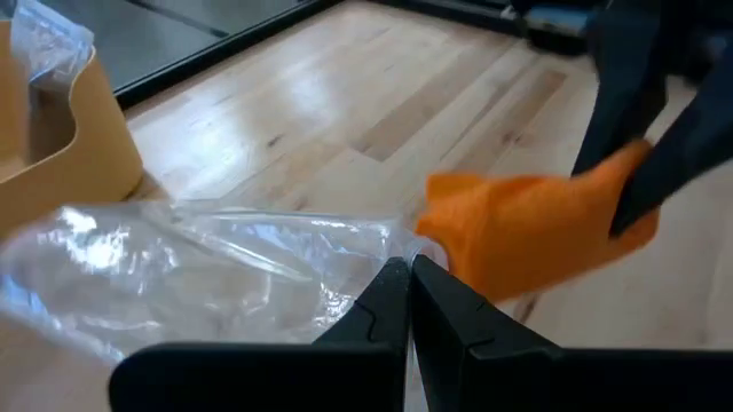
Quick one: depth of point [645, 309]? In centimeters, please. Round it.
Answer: 25 cm
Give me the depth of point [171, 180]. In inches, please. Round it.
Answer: 14 in
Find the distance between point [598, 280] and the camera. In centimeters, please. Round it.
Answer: 27 cm
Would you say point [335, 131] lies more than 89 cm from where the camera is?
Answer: No
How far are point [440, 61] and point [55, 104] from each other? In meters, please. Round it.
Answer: 0.42 m
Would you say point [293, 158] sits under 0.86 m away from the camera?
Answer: Yes
